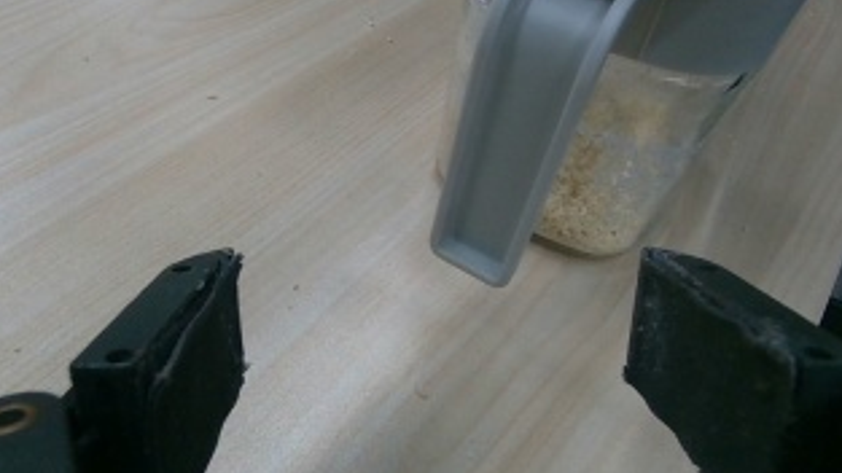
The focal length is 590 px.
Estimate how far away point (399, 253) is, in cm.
17.4
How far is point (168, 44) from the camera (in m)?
0.231
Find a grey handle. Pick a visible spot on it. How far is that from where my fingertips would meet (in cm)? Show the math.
Where the fingertips would meet: at (439, 281), depth ≈ 11.4 cm
Grey handle: at (563, 1), depth ≈ 10.4 cm
Forward = object depth − fingertip depth = 10.4 − 11.4 = -1.0 cm
Right of the fingertips ≈ 2.1 cm
Down from the fingertips ≈ -5.1 cm
Straight-line distance = √(forward² + right² + down²) = √((-1.0)² + 2.1² + (-5.1)²) = 5.6 cm
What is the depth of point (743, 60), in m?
0.122
